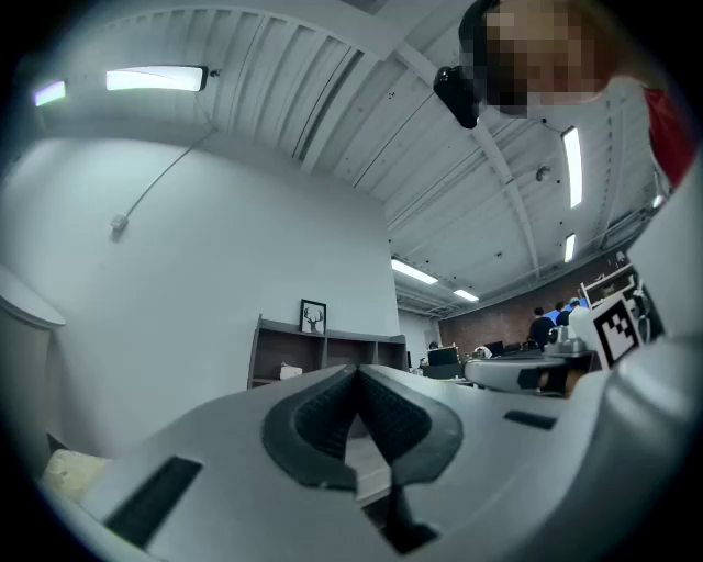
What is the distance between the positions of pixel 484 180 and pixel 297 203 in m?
2.081

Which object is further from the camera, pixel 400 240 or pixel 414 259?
pixel 414 259

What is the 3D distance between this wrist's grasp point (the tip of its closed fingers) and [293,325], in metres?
0.780

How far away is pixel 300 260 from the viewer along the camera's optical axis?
3.285ft

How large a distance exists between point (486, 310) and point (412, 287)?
299.4 cm

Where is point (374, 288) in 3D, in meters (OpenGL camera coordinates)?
(0.164, -0.059, -1.255)

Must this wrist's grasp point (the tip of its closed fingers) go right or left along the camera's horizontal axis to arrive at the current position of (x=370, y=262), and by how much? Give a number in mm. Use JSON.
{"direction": "right", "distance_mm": 141}

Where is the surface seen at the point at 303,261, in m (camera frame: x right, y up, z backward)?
(-0.306, 0.118, -1.010)

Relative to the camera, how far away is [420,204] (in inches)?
74.76

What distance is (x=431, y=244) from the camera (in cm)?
254.9

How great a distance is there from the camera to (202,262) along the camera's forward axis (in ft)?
2.215

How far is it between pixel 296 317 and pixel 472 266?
11.979 ft

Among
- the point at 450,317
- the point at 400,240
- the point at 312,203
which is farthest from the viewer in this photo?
the point at 450,317

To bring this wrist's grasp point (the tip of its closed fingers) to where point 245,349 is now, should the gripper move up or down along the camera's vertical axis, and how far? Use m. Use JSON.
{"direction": "down", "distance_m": 0.266}

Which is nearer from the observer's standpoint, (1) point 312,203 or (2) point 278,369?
(2) point 278,369

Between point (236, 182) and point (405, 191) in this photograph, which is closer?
point (236, 182)

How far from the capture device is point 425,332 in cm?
480.3

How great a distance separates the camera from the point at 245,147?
3.616ft

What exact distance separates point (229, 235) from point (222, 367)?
0.696m

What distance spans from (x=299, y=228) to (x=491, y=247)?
324.5 centimetres

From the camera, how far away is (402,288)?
3.682 m

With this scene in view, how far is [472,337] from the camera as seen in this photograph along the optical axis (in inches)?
174.98

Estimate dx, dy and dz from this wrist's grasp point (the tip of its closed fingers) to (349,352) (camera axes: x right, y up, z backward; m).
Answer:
(-0.024, -0.371, -0.813)

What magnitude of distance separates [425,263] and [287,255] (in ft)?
9.174

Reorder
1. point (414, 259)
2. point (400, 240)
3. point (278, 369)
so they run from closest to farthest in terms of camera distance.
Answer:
1. point (278, 369)
2. point (400, 240)
3. point (414, 259)

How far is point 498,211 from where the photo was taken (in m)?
1.801

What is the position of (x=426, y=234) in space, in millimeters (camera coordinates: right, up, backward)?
(1131, 707, -2357)
